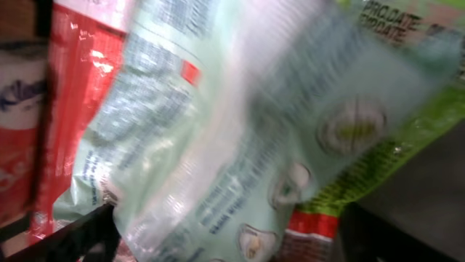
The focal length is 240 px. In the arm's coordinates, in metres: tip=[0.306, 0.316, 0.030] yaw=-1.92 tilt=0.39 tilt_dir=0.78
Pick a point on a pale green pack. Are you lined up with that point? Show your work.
Pale green pack: at (212, 148)
Spot straight below the gripper: (230, 215)
Offset right in the image ≈ -0.004 m
Offset up in the image ≈ 0.032 m
Image right, in the arm's axes = (cos(yaw), sin(yaw)) = (cos(-1.92), sin(-1.92)) = (-0.342, -0.940)
Image up, in the arm's axes = (-sin(yaw), cos(yaw)) = (0.940, -0.342)
Move = offset right * image right + offset up * image up = -0.004 * (-0.342, -0.940) + 0.032 * (0.940, -0.342) = (0.031, -0.007) m
Goal = tip + move = (0.306, 0.316) + (0.031, -0.007) = (0.337, 0.309) m
Distance to move = sqrt(0.031^2 + (-0.007)^2) = 0.032 m
Lined up (within 0.02 m)? 0.032 >= 0.02, so no
